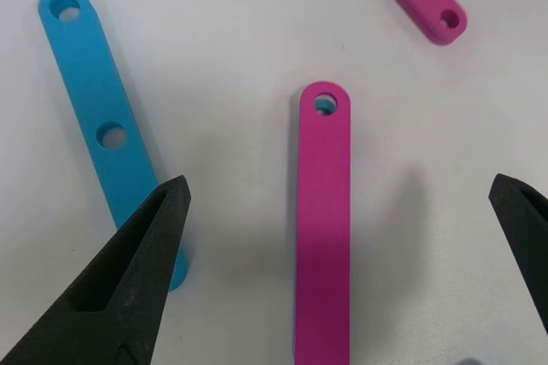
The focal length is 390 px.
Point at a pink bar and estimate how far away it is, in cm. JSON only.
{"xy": [323, 232], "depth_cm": 14.6}
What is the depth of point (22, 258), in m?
0.136
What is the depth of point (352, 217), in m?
0.158
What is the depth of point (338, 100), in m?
0.153
